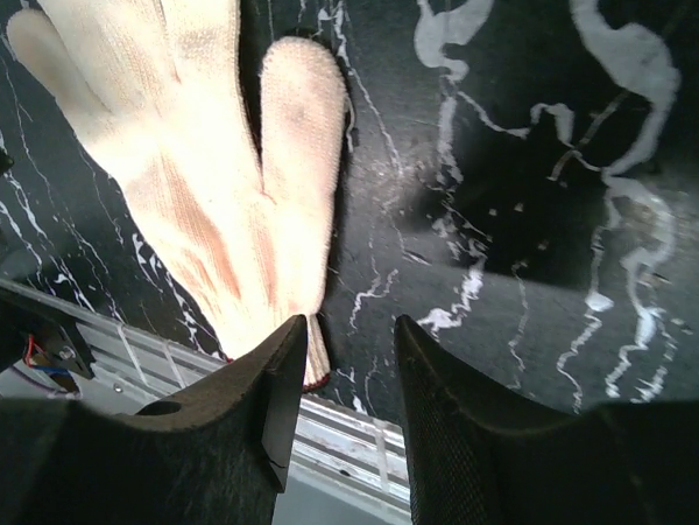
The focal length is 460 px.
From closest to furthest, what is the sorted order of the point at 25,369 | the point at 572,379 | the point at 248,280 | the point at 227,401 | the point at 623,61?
1. the point at 227,401
2. the point at 623,61
3. the point at 572,379
4. the point at 248,280
5. the point at 25,369

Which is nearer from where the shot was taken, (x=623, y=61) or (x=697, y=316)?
(x=623, y=61)

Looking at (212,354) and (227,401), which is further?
(212,354)

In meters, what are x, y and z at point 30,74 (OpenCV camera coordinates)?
(-0.155, -0.091, 0.223)

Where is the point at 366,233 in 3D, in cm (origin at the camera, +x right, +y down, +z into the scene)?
(0.6, -1.1, 17.3)

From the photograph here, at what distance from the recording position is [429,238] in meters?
0.16

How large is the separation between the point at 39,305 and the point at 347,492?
0.973 ft

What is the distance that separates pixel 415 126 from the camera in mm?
141

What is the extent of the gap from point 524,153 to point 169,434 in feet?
0.39

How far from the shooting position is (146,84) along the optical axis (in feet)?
0.59

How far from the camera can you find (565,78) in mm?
114

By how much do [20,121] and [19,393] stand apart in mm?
445

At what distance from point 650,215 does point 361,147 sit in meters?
0.09

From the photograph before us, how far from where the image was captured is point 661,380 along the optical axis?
0.14 meters

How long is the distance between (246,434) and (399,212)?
0.10m

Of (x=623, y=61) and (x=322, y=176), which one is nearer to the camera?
(x=623, y=61)

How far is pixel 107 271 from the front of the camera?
0.30 meters

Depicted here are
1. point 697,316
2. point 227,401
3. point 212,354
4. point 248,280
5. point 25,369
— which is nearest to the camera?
point 227,401

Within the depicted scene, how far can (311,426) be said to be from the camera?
0.27 metres

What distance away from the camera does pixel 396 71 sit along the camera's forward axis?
0.441ft

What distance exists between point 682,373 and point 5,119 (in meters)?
0.34

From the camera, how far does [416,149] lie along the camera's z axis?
0.14m

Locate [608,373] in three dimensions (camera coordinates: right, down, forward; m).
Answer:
(0.089, 0.038, 0.153)
